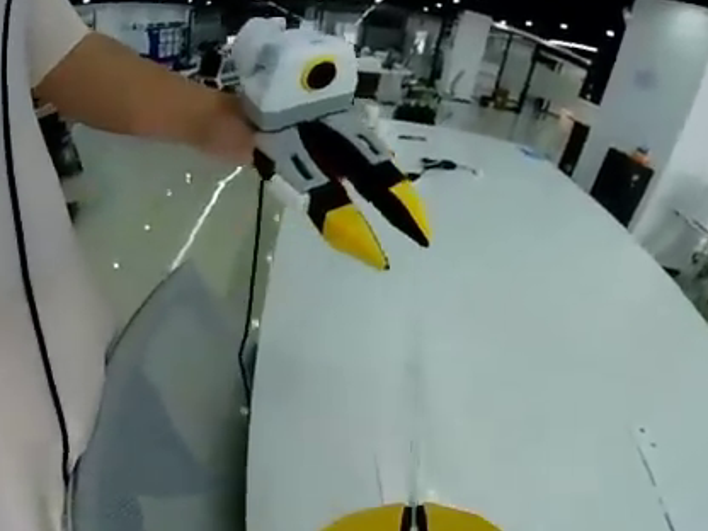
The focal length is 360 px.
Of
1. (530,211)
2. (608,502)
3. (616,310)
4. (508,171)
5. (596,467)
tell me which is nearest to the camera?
(608,502)

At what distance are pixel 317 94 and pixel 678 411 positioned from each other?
0.77m

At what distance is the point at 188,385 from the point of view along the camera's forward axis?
352 millimetres

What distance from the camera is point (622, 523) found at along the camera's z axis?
28.2cm

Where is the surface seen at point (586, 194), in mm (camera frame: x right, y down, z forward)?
(984, -356, 1317)

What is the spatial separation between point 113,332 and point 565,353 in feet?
2.21

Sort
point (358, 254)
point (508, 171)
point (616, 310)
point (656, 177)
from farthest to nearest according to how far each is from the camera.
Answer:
point (656, 177), point (508, 171), point (616, 310), point (358, 254)

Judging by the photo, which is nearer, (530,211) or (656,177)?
(530,211)

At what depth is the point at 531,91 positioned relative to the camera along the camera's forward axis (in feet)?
18.31

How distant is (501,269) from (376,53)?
6125 mm

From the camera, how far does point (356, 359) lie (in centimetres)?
49.5

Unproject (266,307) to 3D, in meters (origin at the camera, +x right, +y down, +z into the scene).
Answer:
(-0.142, 0.063, 0.566)

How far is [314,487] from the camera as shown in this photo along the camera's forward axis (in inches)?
13.38

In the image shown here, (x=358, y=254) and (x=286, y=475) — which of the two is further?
(x=286, y=475)

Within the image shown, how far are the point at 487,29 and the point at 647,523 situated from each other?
7.05m

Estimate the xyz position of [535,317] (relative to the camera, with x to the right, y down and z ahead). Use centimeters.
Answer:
(33.6, 8.9, 60.5)

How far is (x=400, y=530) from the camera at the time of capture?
0.250 feet

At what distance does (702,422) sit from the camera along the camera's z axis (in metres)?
0.41

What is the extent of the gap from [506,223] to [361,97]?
196.28 inches

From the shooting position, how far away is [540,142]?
5.10 metres

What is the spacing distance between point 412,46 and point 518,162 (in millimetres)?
5579

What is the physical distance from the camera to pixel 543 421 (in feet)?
1.39

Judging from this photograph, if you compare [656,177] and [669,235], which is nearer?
[656,177]
